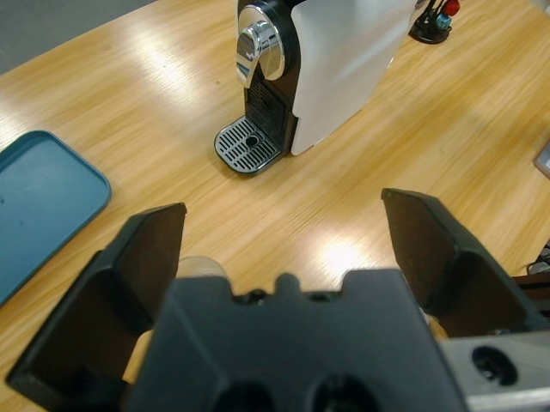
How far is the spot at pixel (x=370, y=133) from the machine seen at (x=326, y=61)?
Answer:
8.5 inches
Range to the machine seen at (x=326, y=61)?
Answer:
10.0 inches
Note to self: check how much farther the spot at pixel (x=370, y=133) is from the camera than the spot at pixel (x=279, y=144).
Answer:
2.7 inches
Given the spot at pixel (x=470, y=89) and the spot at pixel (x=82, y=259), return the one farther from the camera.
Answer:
the spot at pixel (x=470, y=89)
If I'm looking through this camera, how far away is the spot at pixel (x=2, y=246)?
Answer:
12.7 inches
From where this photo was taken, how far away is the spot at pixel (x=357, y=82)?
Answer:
13.5 inches
